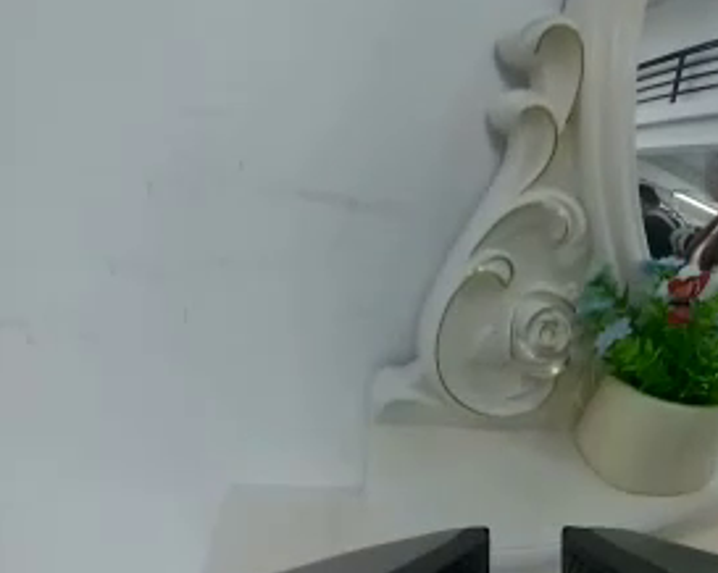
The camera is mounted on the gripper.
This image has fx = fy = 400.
pixel x=227, y=314 z distance from camera:
33.3 cm
closer to camera (pixel x=411, y=492 vs pixel x=319, y=387):
pixel x=411, y=492
est. distance pixel x=361, y=329 to pixel x=272, y=440:
12.9 cm
camera depth of pixel x=282, y=122:
30.2 cm
pixel x=272, y=440 range from camera:
35.6 cm
depth reading for pixel x=361, y=329:
33.3 cm
